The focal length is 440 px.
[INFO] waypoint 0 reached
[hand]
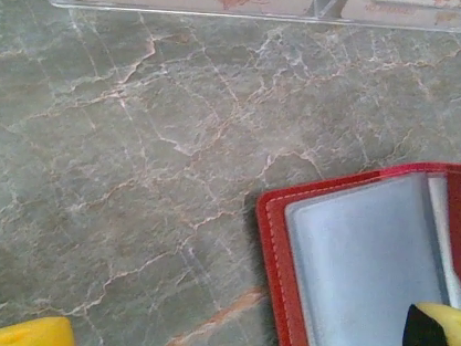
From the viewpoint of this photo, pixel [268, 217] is 15.7 cm away.
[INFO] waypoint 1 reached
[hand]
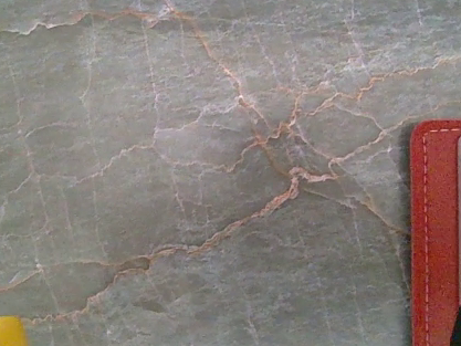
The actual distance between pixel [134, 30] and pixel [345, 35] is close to 6.6 cm.
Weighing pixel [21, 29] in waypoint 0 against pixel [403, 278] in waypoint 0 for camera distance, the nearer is pixel [21, 29] in waypoint 0.
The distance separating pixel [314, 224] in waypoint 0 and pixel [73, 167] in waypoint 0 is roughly 8.6 cm.
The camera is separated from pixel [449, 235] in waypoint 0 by 15.1 cm.
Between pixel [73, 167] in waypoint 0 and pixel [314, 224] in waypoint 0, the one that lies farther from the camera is pixel [314, 224] in waypoint 0.
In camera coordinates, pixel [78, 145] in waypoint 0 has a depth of 13.9 cm.
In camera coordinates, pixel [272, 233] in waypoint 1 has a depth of 13.7 cm.
